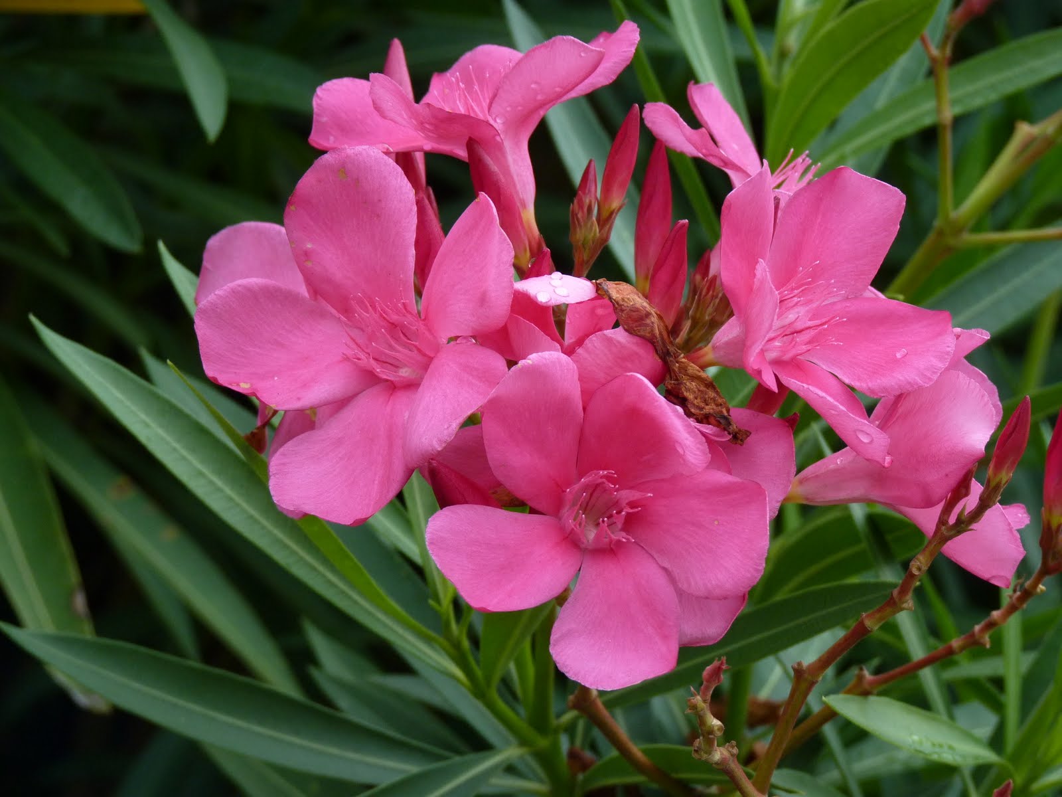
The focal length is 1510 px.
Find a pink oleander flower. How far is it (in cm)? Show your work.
Pixel: (358, 333)
Edge pixels: (332, 518), (383, 154)
Size in pixels = sqrt((383 - 332)^2 + (518 - 154)^2) = 368 px
Actual size ≈ 4.6 cm
Depth = focal length * actual size / size in pixels = 1510 * 4.6 / 368 = 18.9 cm
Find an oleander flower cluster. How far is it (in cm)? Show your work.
Pixel: (584, 360)
Edge pixels: (208, 246), (1024, 513)
Size in pixels = sqrt((1024 - 208)^2 + (513 - 246)^2) = 859 px
Actual size ≈ 10.6 cm
Depth = focal length * actual size / size in pixels = 1510 * 10.6 / 859 = 18.6 cm
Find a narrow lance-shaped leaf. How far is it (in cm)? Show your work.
Pixel: (235, 492)
Edge pixels: (34, 320), (458, 674)
Size in pixels = sqrt((458 - 34)^2 + (674 - 320)^2) = 552 px
Actual size ≈ 8.4 cm
Depth = focal length * actual size / size in pixels = 1510 * 8.4 / 552 = 23.0 cm
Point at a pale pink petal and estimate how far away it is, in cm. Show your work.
Pixel: (276, 345)
Edge pixels: (198, 309), (374, 384)
Size in pixels = sqrt((374 - 198)^2 + (384 - 309)^2) = 191 px
Actual size ≈ 2.4 cm
Depth = focal length * actual size / size in pixels = 1510 * 2.4 / 191 = 19.0 cm
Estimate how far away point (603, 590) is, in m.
0.18
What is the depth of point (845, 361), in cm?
19.1
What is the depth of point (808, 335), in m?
0.19
